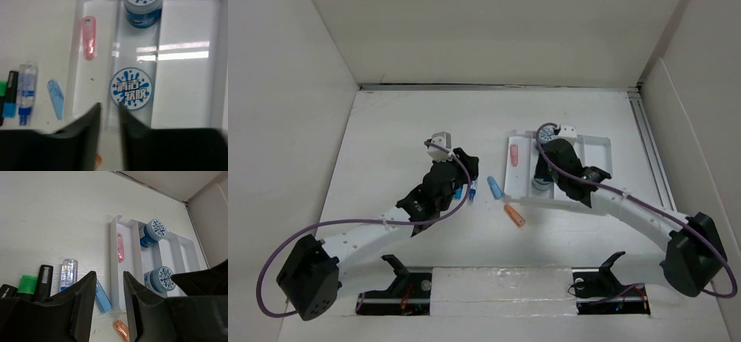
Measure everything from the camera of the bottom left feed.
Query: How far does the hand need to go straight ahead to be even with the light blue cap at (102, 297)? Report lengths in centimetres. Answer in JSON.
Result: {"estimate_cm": 4.8}
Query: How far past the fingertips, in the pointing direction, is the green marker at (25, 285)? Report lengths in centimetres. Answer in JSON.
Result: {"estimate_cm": 3.8}
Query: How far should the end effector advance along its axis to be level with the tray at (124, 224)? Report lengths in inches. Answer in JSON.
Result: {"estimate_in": 11.2}
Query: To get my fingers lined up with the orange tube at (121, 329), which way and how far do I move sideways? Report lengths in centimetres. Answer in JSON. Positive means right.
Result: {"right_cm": 2.0}
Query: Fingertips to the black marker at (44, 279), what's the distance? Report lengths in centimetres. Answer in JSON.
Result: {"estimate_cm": 17.8}
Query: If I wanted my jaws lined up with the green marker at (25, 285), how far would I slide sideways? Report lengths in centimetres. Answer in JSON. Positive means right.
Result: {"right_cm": -15.5}
